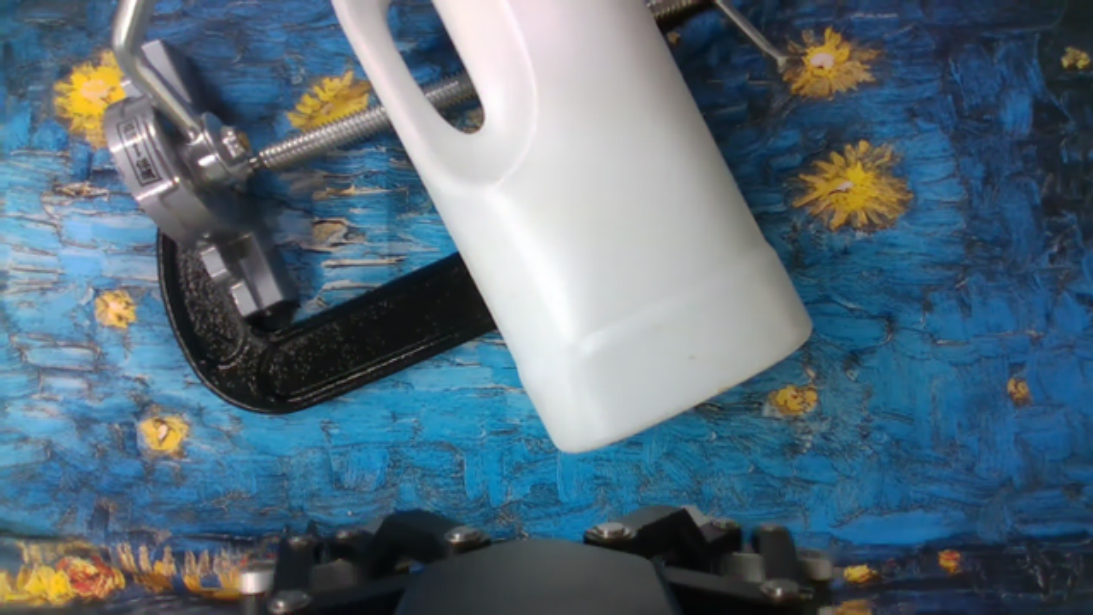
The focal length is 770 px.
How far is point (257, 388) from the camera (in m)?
0.407
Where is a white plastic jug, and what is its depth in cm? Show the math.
Location: (632, 279)
Edges: (451, 234), (698, 109)
Size in the image = √((698 - 451)² + (234 - 109)²) = 277 px
Physical size ≈ 11.9 cm
Depth = focal length · physical size / size in the image = 770 · 11.9 / 277 = 33.1 cm
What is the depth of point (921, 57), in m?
0.423
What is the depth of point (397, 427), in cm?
41.9
